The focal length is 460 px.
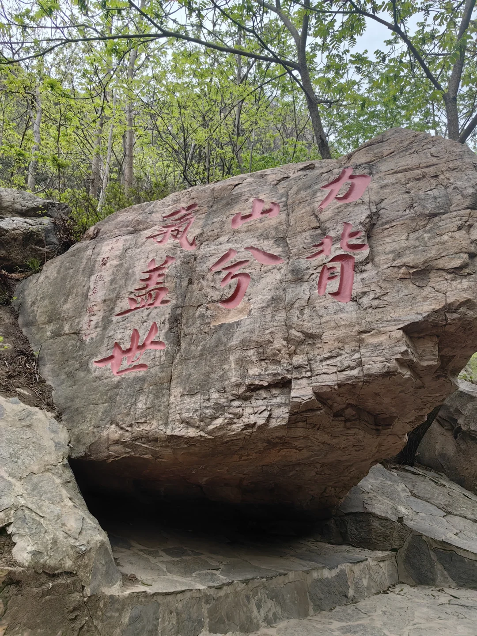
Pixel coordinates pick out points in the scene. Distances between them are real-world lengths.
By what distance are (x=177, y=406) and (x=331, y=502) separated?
7.11ft

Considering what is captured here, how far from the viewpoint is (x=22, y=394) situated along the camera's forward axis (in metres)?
3.81

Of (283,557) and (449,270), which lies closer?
(449,270)

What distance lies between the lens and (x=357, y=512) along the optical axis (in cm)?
488

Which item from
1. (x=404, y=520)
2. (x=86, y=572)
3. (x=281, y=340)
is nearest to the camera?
(x=86, y=572)

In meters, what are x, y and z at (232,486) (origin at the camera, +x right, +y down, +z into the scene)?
(-0.06, 1.48, 4.00)

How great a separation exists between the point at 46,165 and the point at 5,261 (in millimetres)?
5742

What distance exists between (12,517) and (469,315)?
9.82ft

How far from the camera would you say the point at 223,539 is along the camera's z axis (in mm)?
4371

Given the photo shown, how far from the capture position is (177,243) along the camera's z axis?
4438mm

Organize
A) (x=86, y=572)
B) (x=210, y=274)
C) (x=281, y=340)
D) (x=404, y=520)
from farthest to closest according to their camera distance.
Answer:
(x=404, y=520) > (x=210, y=274) > (x=281, y=340) > (x=86, y=572)

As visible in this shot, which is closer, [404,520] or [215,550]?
[215,550]

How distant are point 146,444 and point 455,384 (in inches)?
89.2

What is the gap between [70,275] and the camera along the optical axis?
4.80 m

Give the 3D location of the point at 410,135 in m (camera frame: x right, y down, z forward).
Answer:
(1.47, -1.56, 3.91)

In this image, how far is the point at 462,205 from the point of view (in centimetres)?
320

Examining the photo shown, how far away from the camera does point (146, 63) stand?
31.6ft

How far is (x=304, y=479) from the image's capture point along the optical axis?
13.1ft

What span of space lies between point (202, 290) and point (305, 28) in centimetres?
618

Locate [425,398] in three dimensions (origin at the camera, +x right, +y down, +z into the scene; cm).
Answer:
(130, 56, 319)

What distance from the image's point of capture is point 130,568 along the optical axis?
3168 mm

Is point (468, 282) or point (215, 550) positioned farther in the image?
point (215, 550)

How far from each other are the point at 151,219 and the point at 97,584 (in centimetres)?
339
